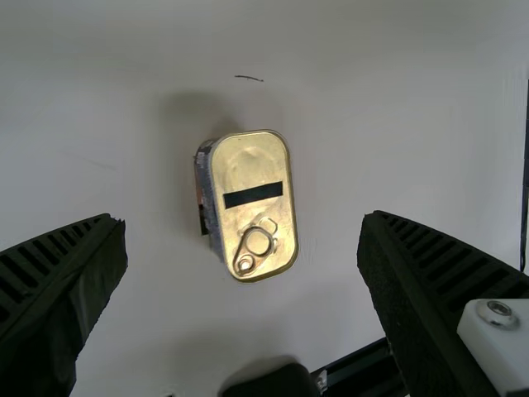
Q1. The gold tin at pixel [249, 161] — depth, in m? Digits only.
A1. 0.199

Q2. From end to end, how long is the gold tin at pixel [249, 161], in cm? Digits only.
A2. 9.5

